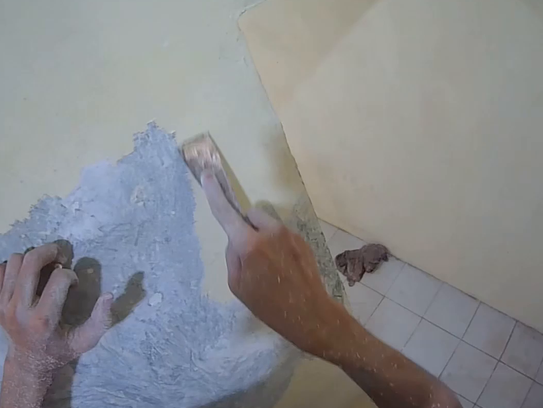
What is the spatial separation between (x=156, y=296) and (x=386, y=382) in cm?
26.7

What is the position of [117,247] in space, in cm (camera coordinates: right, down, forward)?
(-15.1, 4.1, 28.1)

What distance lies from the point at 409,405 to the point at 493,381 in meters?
2.124

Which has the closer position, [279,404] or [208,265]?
[208,265]

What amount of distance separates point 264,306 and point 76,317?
0.647 feet

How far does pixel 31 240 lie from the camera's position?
21.4 centimetres

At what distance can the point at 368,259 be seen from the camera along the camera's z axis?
2.333 meters

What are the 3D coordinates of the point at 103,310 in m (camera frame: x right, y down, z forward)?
(-0.140, 0.086, 0.225)

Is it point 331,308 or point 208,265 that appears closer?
point 331,308

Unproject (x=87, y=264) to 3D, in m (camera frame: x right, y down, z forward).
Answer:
(-0.178, 0.056, 0.265)

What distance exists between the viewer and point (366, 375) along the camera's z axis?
0.255m

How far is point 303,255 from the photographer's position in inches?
10.60

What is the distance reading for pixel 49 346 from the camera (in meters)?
0.193

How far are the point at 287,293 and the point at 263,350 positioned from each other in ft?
1.210

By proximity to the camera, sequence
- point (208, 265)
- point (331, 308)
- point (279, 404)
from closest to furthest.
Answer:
1. point (331, 308)
2. point (208, 265)
3. point (279, 404)

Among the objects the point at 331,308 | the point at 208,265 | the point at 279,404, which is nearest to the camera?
the point at 331,308

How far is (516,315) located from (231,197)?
2.364m

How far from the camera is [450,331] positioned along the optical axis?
5.860 feet

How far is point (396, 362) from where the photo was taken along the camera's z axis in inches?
10.39

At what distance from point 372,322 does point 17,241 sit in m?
2.315

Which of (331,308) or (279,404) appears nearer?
(331,308)

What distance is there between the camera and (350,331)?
25.7 centimetres

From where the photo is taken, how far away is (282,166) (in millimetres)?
405
